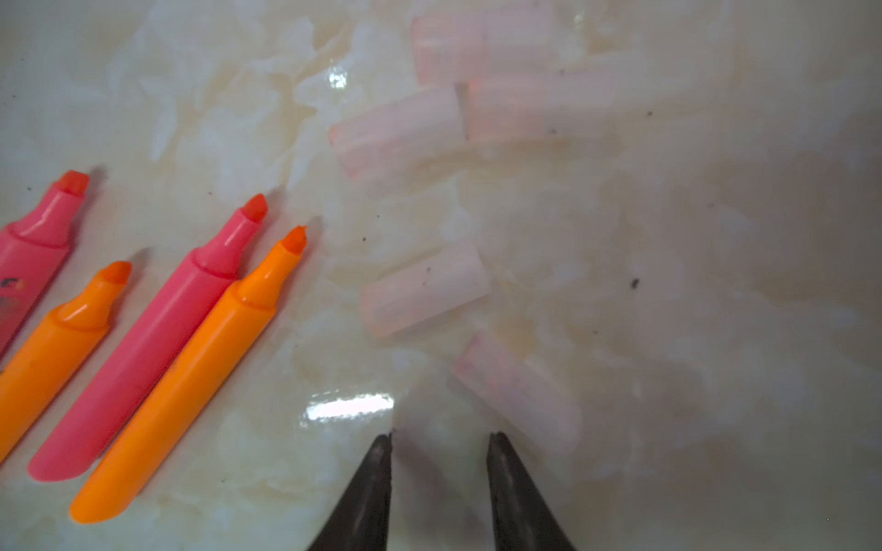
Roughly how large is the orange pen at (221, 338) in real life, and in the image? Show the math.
Real size ≈ 12.1 cm
Edges: (83, 522), (304, 230)
Size in the image = √((304 − 83)² + (522 − 230)²) = 366 px
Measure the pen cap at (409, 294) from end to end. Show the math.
Real size ≈ 4.1 cm
Edges: (362, 314), (482, 264)
Size in the image = √((482 − 362)² + (314 − 264)²) = 130 px
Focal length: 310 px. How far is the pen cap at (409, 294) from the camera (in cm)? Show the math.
Depth = focal length × real size ÷ size in the image = 310 × 4.1 ÷ 130 = 9.8 cm
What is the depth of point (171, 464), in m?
0.113
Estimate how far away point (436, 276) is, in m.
0.096
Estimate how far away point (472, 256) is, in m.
0.094
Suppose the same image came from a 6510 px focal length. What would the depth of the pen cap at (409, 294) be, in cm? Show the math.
Depth = focal length × real size ÷ size in the image = 6510 × 4.1 ÷ 130 = 205.3 cm
